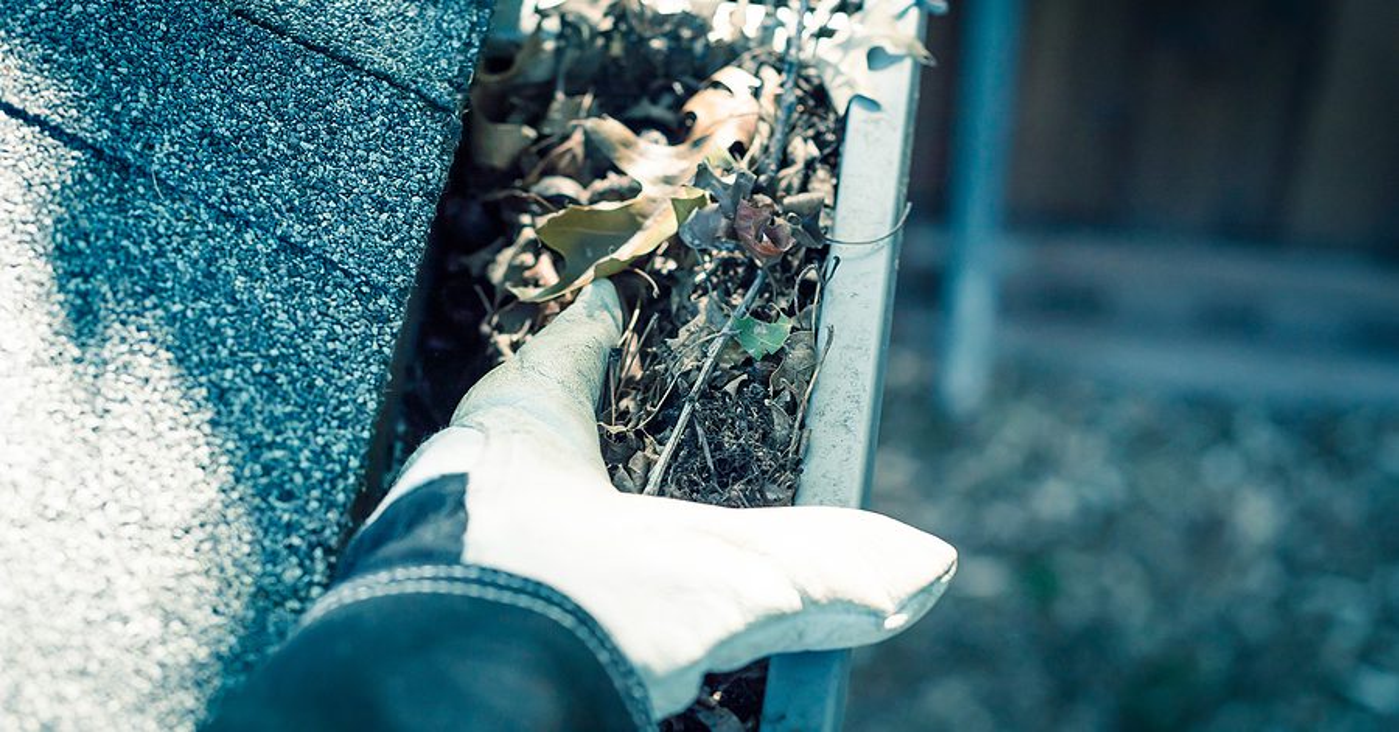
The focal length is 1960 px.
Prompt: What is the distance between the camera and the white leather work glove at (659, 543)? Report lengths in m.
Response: ~0.59 metres

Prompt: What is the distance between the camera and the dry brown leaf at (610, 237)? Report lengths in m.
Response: ~0.71 metres

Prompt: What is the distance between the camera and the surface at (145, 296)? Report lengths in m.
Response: ~0.63 metres

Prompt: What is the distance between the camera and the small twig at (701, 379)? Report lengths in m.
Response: ~0.67 metres

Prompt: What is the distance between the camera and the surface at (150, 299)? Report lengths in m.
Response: ~0.63 metres

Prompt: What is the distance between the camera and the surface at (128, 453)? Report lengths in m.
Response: ~0.60 metres

